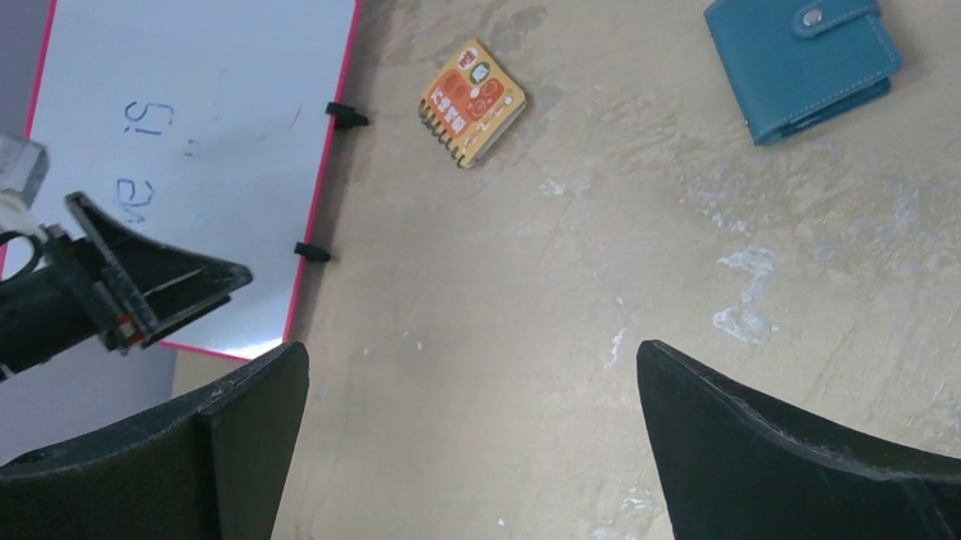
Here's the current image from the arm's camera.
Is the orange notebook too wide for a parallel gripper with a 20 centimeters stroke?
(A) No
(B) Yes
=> A
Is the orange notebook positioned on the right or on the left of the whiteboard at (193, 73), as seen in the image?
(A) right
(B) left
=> A
